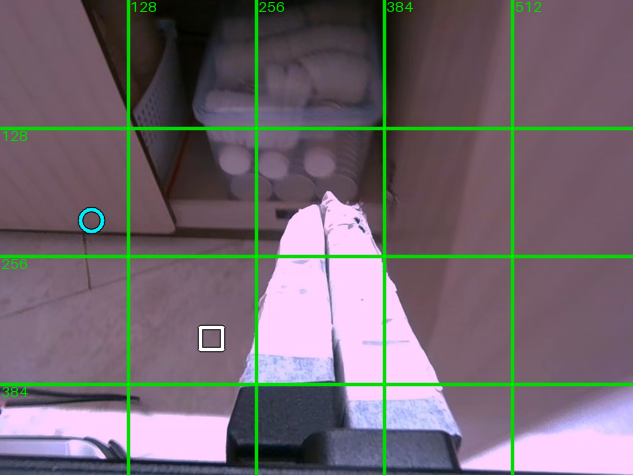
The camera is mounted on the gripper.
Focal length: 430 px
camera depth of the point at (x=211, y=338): 76.3 cm
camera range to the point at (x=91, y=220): 80.3 cm
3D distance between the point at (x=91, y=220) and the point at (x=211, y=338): 33.4 cm
